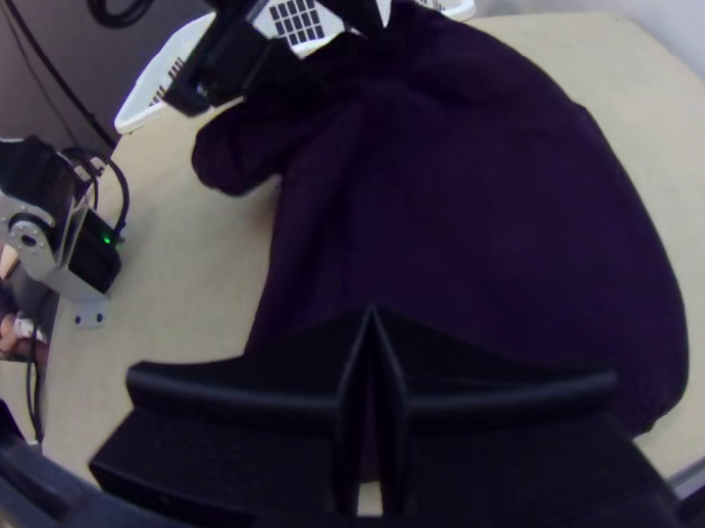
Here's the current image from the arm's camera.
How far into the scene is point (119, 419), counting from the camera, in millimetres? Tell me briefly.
From the lens, point (119, 419) is about 200 millimeters away.
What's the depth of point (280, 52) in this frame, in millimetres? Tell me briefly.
In this image, the depth of point (280, 52) is roughly 140 millimeters.
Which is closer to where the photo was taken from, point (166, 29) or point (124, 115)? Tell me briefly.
Comparing how far point (166, 29) and point (124, 115) are from the camera, the nearer is point (124, 115).
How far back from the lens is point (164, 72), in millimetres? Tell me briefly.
Point (164, 72) lies at roughly 531 millimeters from the camera.
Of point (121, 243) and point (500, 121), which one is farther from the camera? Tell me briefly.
Checking point (500, 121) against point (121, 243), the farther from the camera turns out to be point (121, 243).
